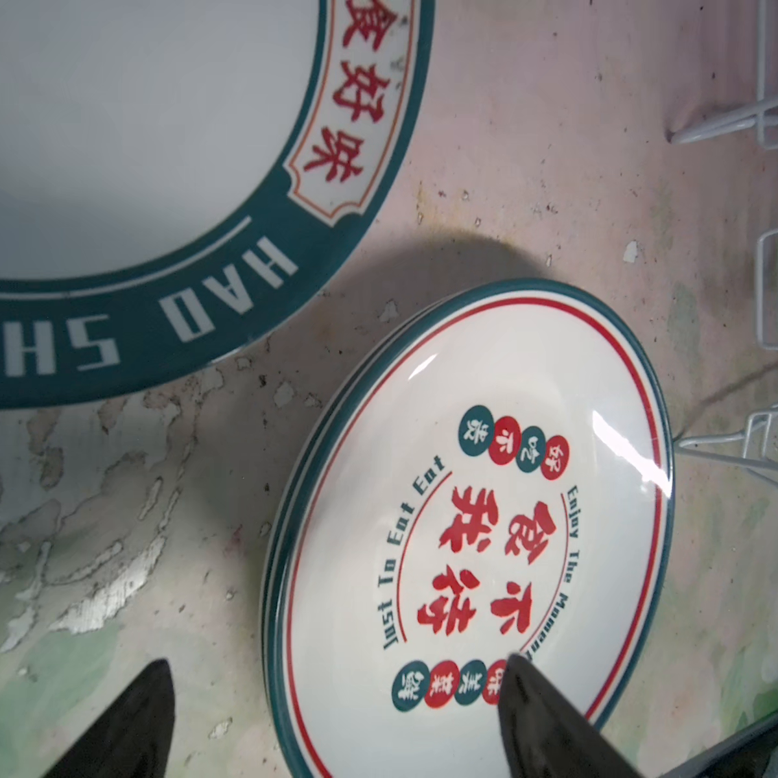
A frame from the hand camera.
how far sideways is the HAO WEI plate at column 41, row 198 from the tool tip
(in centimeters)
left by 5.7 cm

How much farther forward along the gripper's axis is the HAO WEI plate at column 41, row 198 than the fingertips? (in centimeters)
3.6 cm

